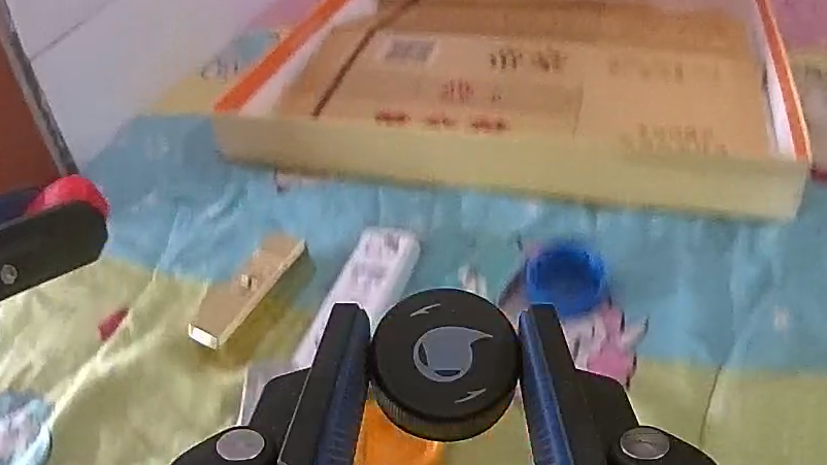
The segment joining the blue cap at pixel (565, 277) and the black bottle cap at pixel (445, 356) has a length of 0.14 metres.
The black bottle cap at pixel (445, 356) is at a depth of 0.12 metres.
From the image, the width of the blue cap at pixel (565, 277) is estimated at 0.03 metres.
